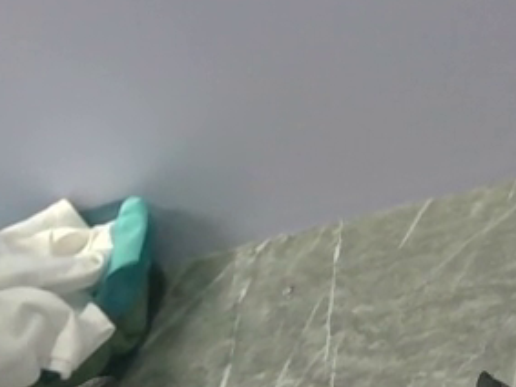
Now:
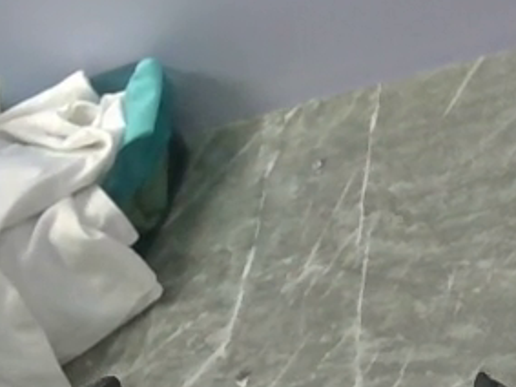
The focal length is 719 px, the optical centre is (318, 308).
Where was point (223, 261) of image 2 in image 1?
[200, 378]
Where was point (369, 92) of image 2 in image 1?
[332, 227]
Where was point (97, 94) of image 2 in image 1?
[86, 223]
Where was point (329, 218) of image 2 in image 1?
[298, 337]
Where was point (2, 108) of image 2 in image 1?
out of view
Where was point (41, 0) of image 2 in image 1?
[38, 146]
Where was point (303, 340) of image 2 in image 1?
out of view
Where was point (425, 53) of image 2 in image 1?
[381, 195]
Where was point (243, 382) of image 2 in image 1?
out of view
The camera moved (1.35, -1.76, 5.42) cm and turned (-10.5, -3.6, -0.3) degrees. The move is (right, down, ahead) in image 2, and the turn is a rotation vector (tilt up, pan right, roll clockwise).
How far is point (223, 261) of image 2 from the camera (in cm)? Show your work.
Same point in image 1: (200, 378)
Lens distortion: small
Without the rotation = (200, 378) rotated by (10.5, 3.6, 0.3) degrees = (246, 245)
Parallax in x = 246 - 223 = 23 px
Pixels from centre = 246 - 318 = -72 px
Depth = (focal length · move right - pixels from centre · move ahead) / parallax = (719 · 1.35 - (-72) · 5.42) / 23 = (970.65 - (-390.24)) / 23 = 1360.89 / 23 = 59.2 cm
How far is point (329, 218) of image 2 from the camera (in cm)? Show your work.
Same point in image 1: (298, 337)
Lens distortion: small
Without the rotation = (298, 337) rotated by (10.5, 3.6, 0.3) degrees = (344, 204)
Parallax in x = 344 - 329 = 15 px
Pixels from centre = 344 - 318 = 26 px
Depth = (focal length · move right - pixels from centre · move ahead) / parallax = (719 · 1.35 - 26 · 5.42) / 15 = (970.65 - 140.92) / 15 = 829.73 / 15 = 55.3 cm
